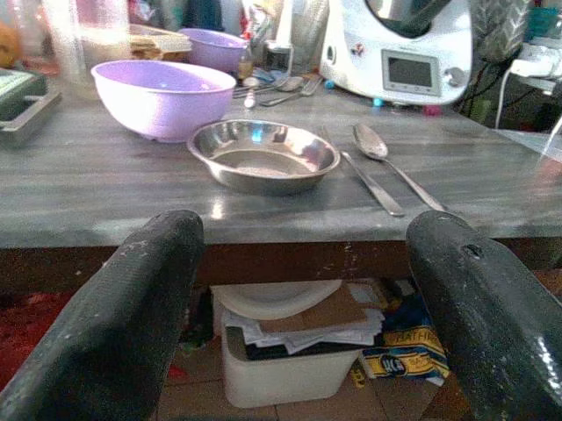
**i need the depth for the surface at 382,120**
23.5 in

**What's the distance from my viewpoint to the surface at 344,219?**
12.1 in

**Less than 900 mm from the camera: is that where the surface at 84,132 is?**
Yep

